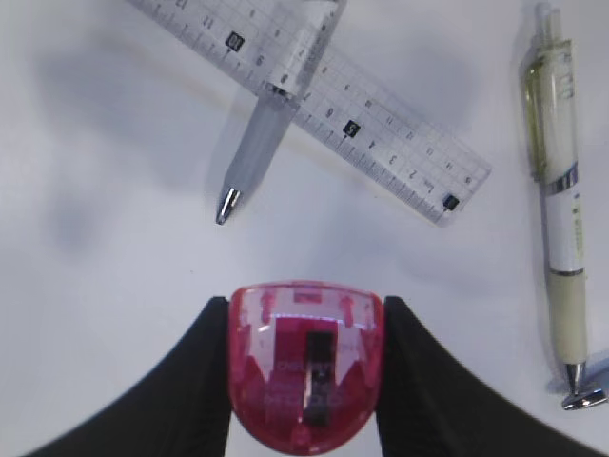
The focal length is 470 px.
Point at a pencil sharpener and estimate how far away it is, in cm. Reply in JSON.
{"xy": [305, 340], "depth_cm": 10.0}
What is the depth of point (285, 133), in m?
0.177
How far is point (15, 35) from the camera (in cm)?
17.0
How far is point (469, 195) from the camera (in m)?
0.183
